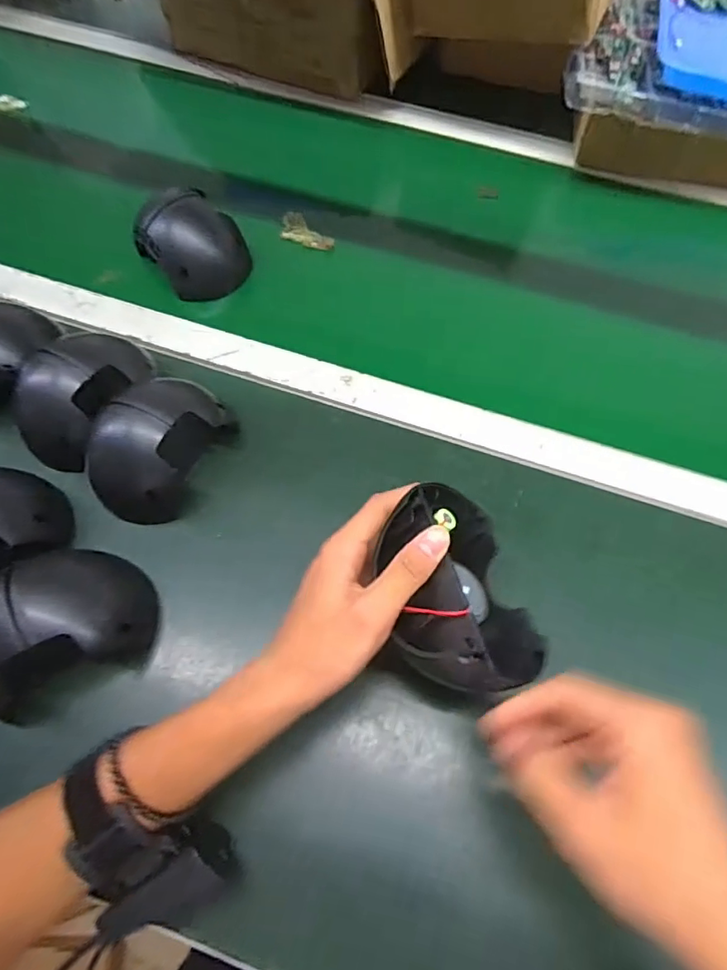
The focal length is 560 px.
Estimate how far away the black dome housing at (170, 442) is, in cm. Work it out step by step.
Opposite edges: (196, 383), (109, 511)
Real span ≈ 12.7 cm
Span in pixels = √((196 − 109)² + (511 − 383)²) = 155 px
Distance = focal length × real span ÷ span in pixels = 560 × 12.7 ÷ 155 = 45.9 cm
